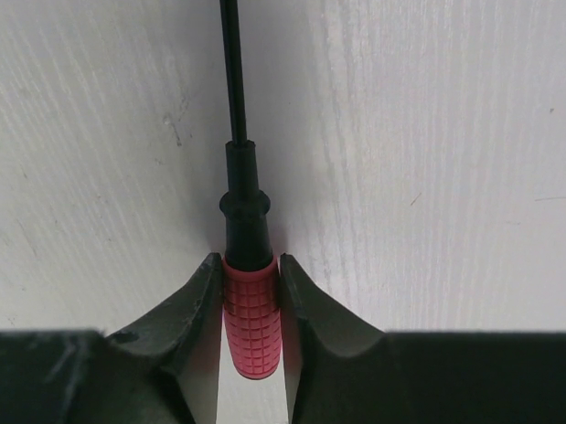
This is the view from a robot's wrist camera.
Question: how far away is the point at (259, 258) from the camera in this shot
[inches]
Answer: 4.9

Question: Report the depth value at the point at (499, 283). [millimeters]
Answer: 171

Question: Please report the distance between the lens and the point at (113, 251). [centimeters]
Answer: 14.7

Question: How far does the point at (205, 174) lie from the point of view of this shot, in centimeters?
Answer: 13.1

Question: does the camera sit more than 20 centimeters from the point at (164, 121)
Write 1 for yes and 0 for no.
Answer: 0

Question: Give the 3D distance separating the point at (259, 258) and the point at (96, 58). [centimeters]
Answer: 7.6

